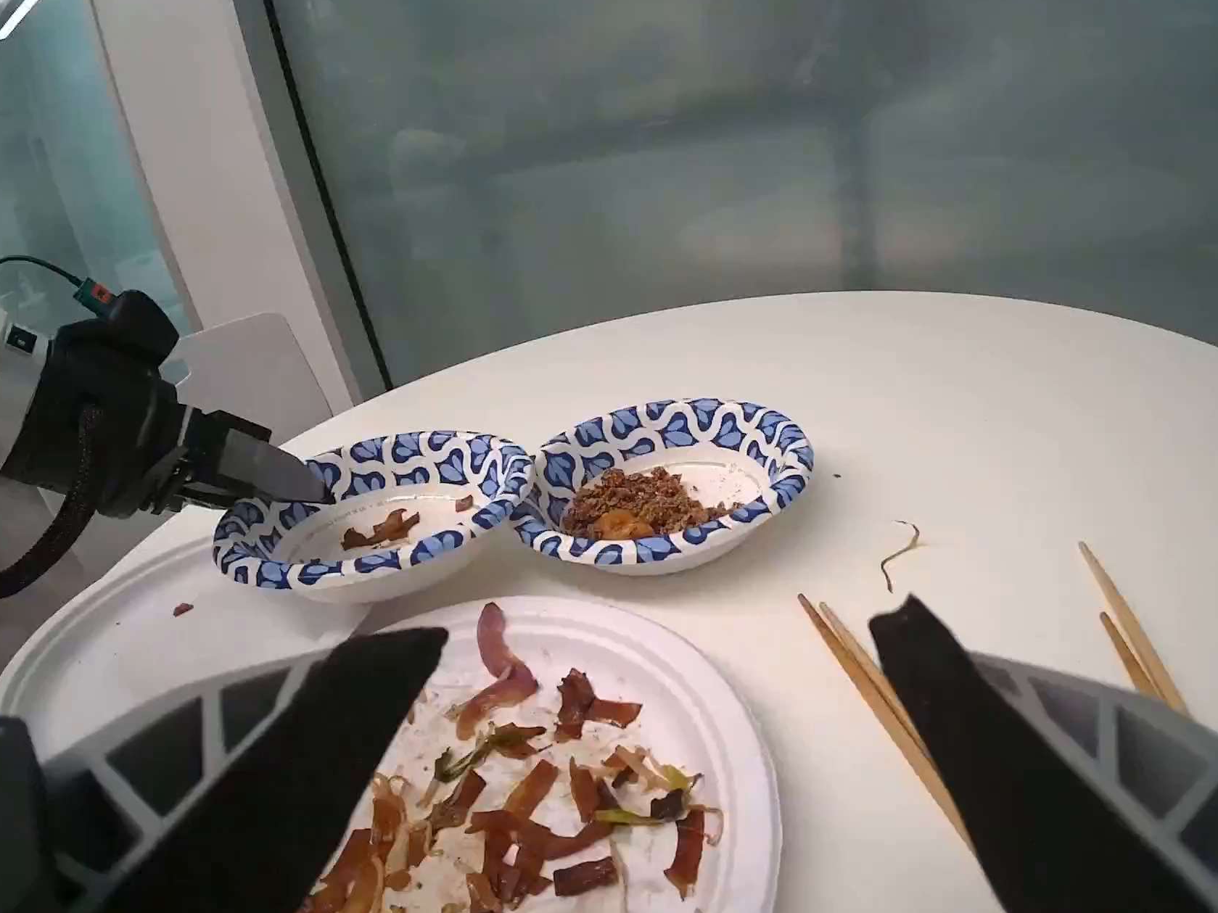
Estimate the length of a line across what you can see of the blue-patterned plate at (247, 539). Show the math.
Real span: about 17.9 cm
Edge pixels: (216, 564), (531, 474)
Span in pixels = sqrt((531 - 216)^2 + (564 - 474)^2) = 328 px
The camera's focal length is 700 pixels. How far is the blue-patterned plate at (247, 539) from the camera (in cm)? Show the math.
Depth = focal length * real span / span in pixels = 700 * 17.9 / 328 = 38.2 cm
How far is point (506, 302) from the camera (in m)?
1.15
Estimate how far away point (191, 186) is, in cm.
127.7
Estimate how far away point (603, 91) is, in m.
0.90
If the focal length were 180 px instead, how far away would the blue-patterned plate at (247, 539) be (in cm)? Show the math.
Depth = focal length * real span / span in pixels = 180 * 17.9 / 328 = 9.8 cm
